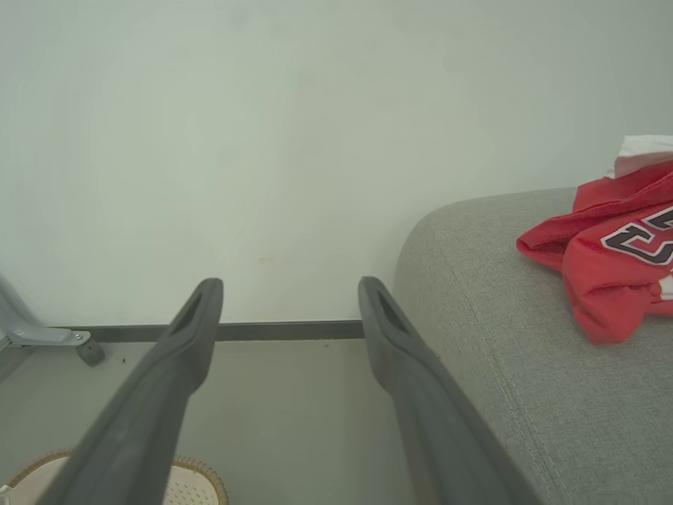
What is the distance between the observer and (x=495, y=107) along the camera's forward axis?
50.7 centimetres

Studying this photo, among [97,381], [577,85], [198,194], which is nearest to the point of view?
[577,85]

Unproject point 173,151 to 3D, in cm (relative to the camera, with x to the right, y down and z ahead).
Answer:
(-26.6, -16.7, 55.3)

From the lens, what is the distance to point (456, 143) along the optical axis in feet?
1.749

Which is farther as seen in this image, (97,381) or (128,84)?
(97,381)

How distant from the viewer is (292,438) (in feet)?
1.808

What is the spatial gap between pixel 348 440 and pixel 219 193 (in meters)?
0.470

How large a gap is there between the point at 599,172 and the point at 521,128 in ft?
0.469

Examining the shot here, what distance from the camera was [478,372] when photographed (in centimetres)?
27.5

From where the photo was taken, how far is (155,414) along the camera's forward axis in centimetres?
6.4

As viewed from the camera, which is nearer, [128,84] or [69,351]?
[128,84]

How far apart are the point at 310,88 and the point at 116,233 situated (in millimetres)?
453

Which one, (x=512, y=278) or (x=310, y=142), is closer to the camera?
(x=512, y=278)

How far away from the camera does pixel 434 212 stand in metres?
0.507

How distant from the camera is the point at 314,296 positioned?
68.7 centimetres

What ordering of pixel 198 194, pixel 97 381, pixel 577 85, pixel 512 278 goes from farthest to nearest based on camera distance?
pixel 97 381 > pixel 198 194 > pixel 577 85 > pixel 512 278

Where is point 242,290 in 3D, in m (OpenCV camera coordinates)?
(-0.191, 0.076, 0.687)

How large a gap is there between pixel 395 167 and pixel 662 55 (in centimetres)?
35.7

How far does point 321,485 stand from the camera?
48.5 centimetres

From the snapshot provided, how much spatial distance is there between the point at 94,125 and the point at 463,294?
1.990 ft

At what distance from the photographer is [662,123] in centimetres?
50.3

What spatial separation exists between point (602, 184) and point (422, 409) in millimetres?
340

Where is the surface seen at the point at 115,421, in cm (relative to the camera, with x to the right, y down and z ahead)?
(-4.3, 3.3, 6.0)
